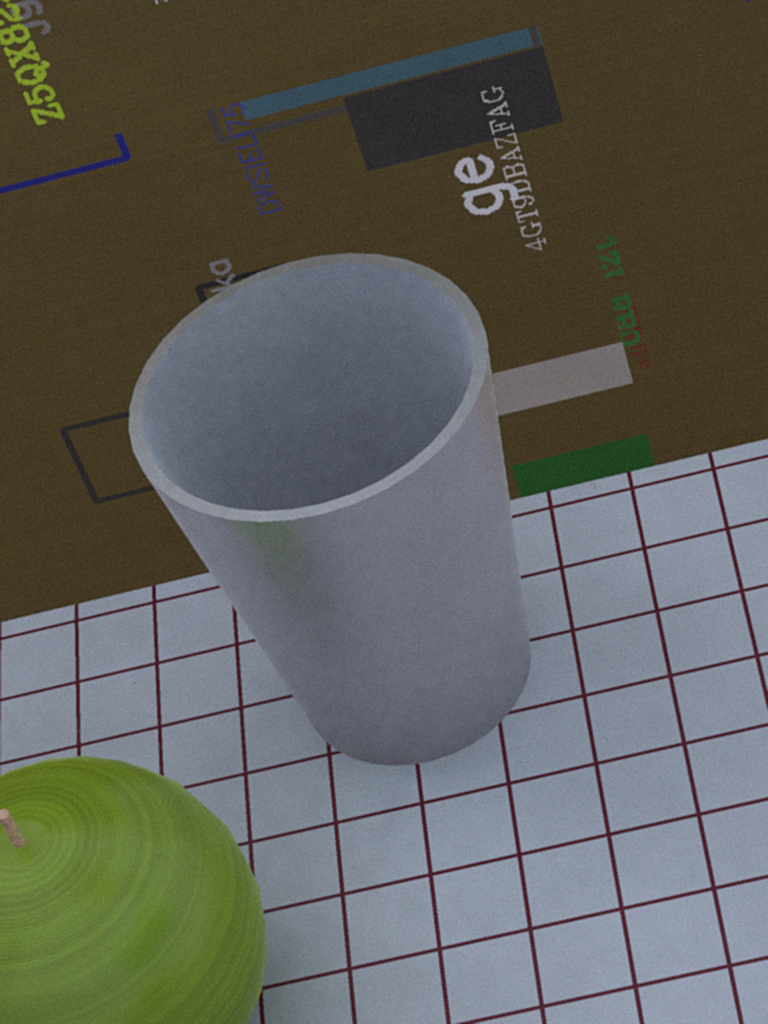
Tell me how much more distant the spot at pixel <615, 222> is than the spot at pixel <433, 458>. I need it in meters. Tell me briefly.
Approximately 0.506 metres.

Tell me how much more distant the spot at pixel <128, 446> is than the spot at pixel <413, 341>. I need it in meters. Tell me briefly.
Approximately 0.513 metres.

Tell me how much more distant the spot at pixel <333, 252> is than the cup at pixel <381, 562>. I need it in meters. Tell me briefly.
Approximately 0.491 metres.

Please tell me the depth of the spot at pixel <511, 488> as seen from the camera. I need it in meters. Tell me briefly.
Roughly 1.214 metres.

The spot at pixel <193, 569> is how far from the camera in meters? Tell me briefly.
1.232 metres from the camera.

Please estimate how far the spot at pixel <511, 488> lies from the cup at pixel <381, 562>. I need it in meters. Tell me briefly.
It comes to 0.593 metres.

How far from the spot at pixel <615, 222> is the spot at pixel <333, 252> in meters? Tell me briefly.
0.108 metres

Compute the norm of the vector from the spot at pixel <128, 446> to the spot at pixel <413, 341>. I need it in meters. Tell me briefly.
Best guess: 0.524 metres.

